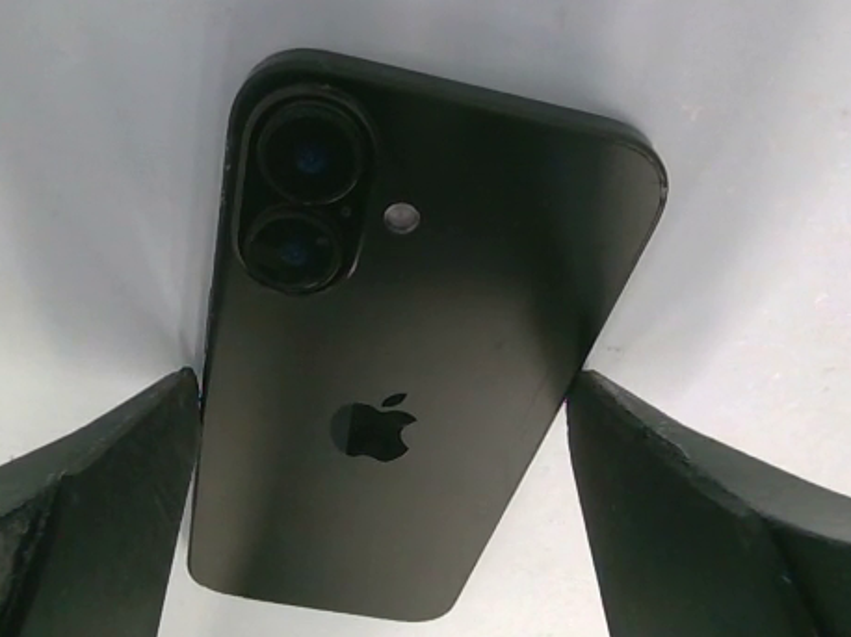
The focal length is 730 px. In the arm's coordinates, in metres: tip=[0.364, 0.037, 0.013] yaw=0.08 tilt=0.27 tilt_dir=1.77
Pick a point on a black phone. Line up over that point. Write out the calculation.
Black phone: at (404, 394)
Going straight down, the gripper lands at: (382, 392)
Offset right in the image ≈ 0.004 m
Offset up in the image ≈ 0.004 m
Image right, in the arm's axes = (cos(yaw), sin(yaw)) = (cos(0.08), sin(0.08)) = (0.997, 0.080)
Image up, in the arm's axes = (-sin(yaw), cos(yaw)) = (-0.080, 0.997)
Move = offset right * image right + offset up * image up = 0.004 * (0.997, 0.080) + 0.004 * (-0.080, 0.997) = (0.004, 0.004) m
Target = tip + move = (0.364, 0.037) + (0.004, 0.004) = (0.368, 0.041) m
Length of the move = sqrt(0.004^2 + 0.004^2) = 0.006 m
Already lined up (within 0.02 m)? 0.006 < 0.02, so yes
